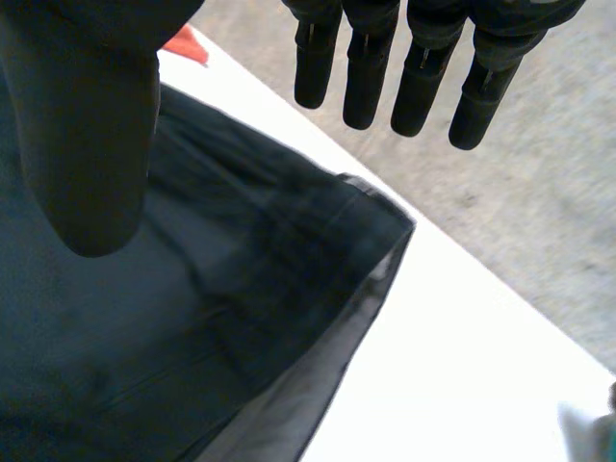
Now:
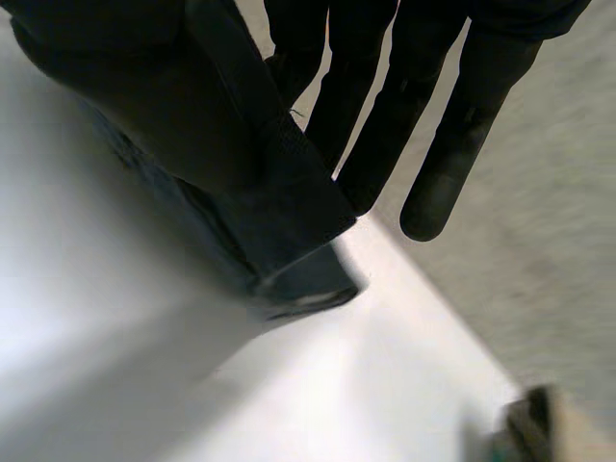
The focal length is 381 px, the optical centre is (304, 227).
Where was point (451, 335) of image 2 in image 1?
[523, 320]
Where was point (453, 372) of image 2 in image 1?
[536, 358]
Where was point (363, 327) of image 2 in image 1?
[433, 320]
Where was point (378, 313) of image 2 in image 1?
[445, 304]
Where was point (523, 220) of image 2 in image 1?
[580, 187]
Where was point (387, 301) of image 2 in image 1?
[450, 291]
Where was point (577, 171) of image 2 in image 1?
out of view
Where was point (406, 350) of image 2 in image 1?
[482, 340]
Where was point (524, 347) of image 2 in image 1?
[605, 324]
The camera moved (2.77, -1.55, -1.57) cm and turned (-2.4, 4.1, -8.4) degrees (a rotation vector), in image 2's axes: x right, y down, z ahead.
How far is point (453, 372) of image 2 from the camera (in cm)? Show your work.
In image 1: (536, 358)
Lens distortion: small
Corrected for the turn = (536, 358) rotated by (2.4, -4.1, 8.4) degrees = (478, 365)
Parallax in x = 478 - 453 = 25 px
Pixels from centre = 478 - 304 = 174 px
Depth = (focal length · move right - pixels from centre · move ahead) / parallax = (381 · 2.77 - 174 · (-1.57)) / 25 = (1055.37 - (-273.18)) / 25 = 1328.55 / 25 = 53.1 cm
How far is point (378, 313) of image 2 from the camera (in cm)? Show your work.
In image 1: (445, 304)
Lens distortion: small
Corrected for the turn = (445, 304) rotated by (2.4, -4.1, 8.4) degrees = (403, 303)
Parallax in x = 403 - 378 = 25 px
Pixels from centre = 403 - 304 = 99 px
Depth = (focal length · move right - pixels from centre · move ahead) / parallax = (381 · 2.77 - 99 · (-1.57)) / 25 = (1055.37 - (-155.43)) / 25 = 1210.8 / 25 = 48.4 cm
